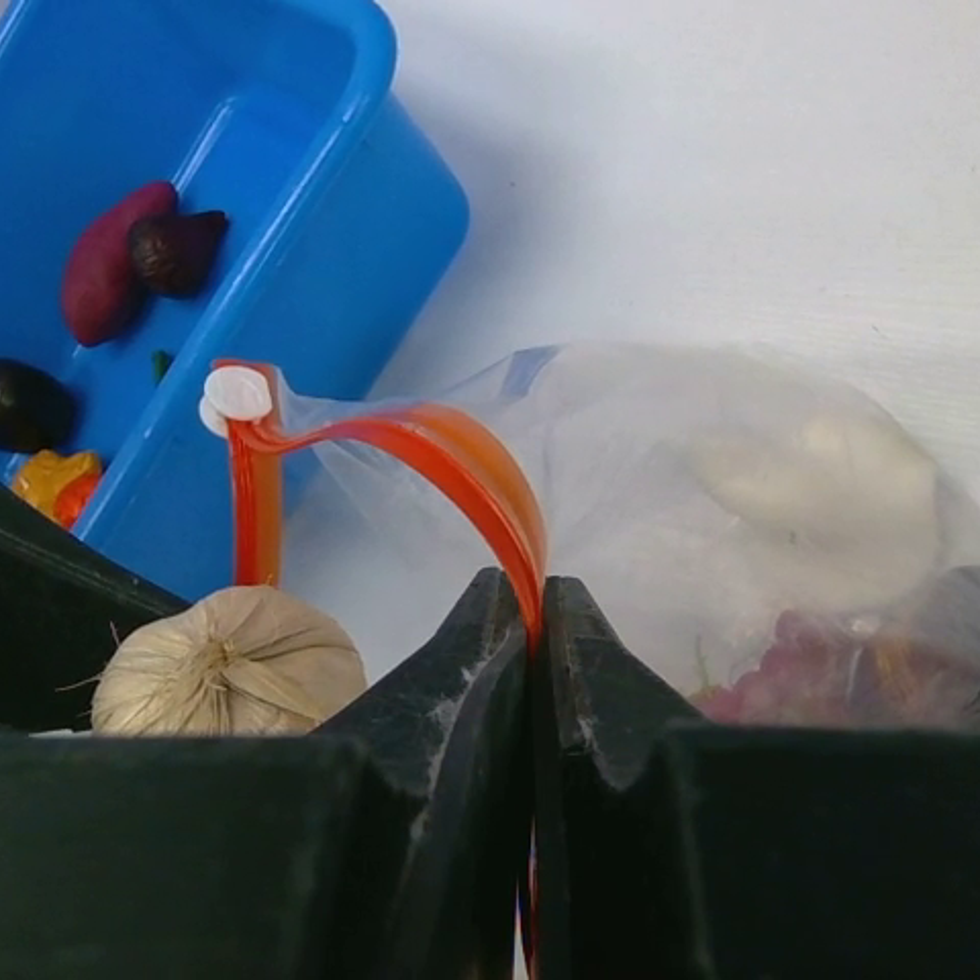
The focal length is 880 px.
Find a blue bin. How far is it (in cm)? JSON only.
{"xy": [223, 96], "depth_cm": 58.2}
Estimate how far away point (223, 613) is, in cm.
16.6
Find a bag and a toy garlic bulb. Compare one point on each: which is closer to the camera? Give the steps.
Bag: at (687, 474), depth ≈ 37.7 cm
Toy garlic bulb: at (235, 668), depth ≈ 15.9 cm
Depths: 15.9 < 37.7
Closer: toy garlic bulb
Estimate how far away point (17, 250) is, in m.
0.55
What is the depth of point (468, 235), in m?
0.46
